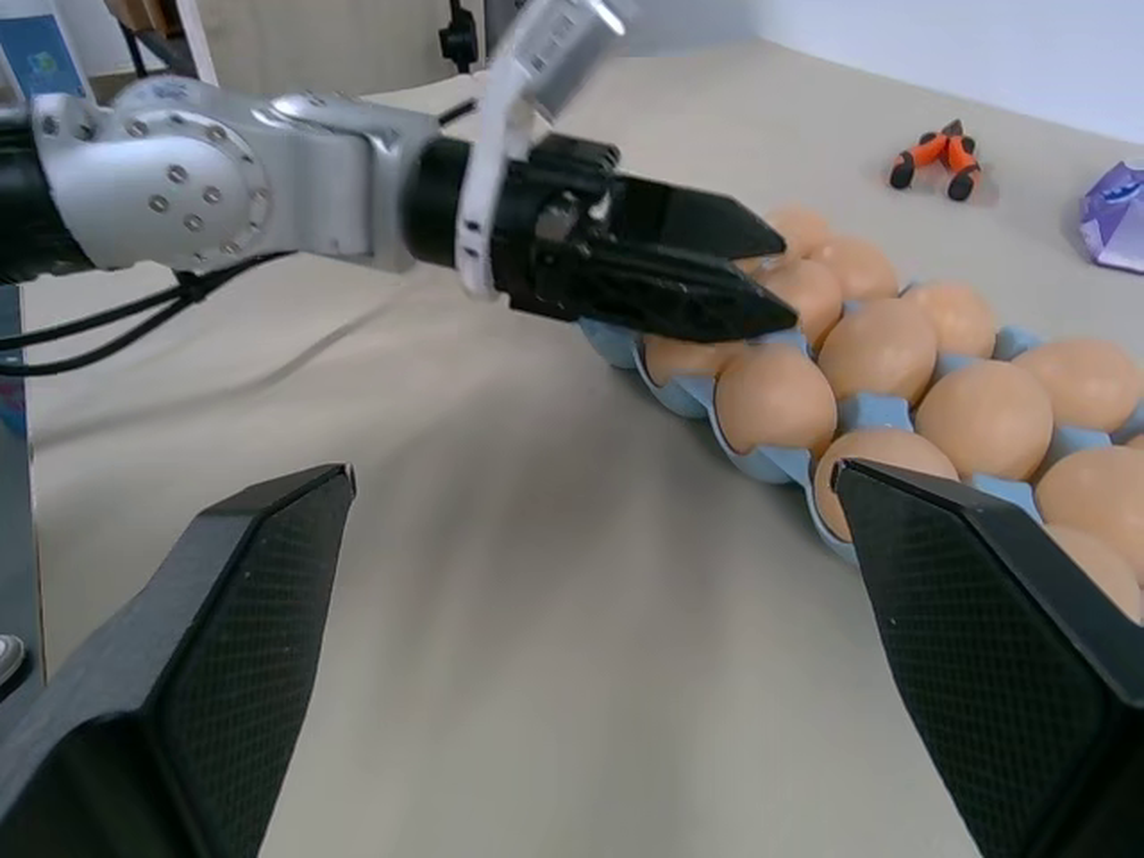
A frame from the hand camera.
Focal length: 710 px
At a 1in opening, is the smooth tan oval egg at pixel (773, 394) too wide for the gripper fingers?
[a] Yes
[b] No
a
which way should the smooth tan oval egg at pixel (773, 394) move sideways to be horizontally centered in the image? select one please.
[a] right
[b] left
b
